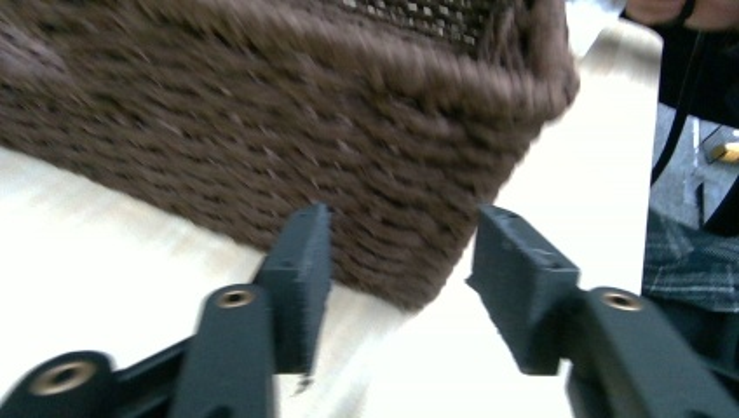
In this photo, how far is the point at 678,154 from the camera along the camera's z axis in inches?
54.08

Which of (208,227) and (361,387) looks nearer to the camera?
(361,387)

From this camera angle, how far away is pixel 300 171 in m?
0.124

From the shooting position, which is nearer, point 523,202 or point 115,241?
point 115,241

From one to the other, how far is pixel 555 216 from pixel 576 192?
3.1 cm

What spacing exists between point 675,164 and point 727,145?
284 millimetres

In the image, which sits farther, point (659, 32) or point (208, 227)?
point (659, 32)

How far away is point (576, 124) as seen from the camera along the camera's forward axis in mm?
287

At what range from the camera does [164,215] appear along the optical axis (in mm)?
192

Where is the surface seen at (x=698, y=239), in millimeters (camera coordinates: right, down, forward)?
(269, 25, 305)

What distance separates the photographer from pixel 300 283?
0.068 metres

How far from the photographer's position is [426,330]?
0.172 m

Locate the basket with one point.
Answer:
(288, 131)

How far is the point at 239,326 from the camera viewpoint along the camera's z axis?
5.6cm

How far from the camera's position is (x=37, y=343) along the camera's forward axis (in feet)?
0.483

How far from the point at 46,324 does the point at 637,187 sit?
1.090 ft

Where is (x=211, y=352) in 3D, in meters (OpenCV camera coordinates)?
(-0.021, 0.020, 0.051)

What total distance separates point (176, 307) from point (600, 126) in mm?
311
